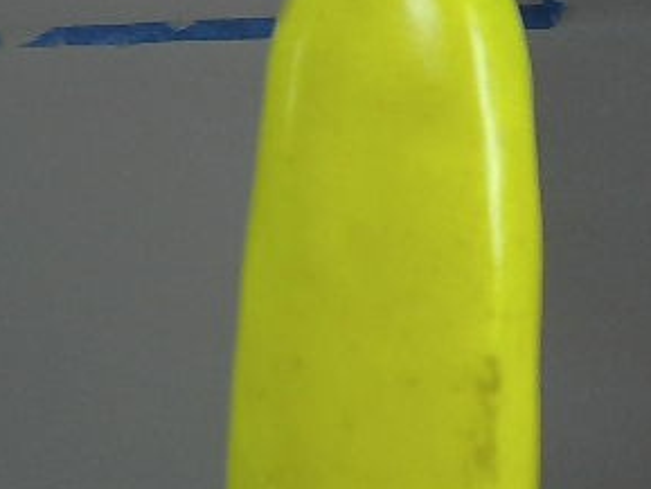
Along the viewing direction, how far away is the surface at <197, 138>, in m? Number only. 0.498
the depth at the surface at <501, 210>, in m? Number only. 0.122
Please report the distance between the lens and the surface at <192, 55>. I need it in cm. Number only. 49.5
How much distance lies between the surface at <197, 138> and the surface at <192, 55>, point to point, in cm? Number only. 4.0
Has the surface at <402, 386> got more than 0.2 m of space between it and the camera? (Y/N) N
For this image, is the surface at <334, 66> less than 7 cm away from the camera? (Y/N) N
